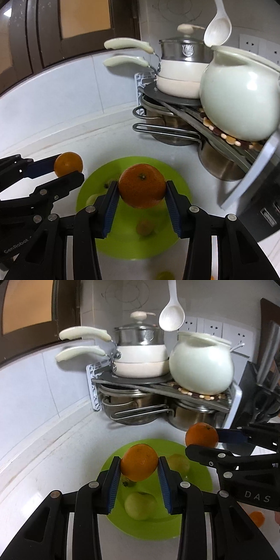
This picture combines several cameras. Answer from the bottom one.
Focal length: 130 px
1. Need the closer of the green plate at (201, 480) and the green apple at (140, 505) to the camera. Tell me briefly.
The green apple is closest.
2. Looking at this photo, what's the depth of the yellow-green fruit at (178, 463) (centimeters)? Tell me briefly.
About 22.2 cm from the camera.
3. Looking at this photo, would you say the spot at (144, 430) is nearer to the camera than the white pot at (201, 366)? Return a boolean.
False
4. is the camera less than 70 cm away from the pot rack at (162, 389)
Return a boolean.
True
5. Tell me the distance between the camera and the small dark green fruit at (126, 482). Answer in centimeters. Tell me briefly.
Maybe 21.6 cm.
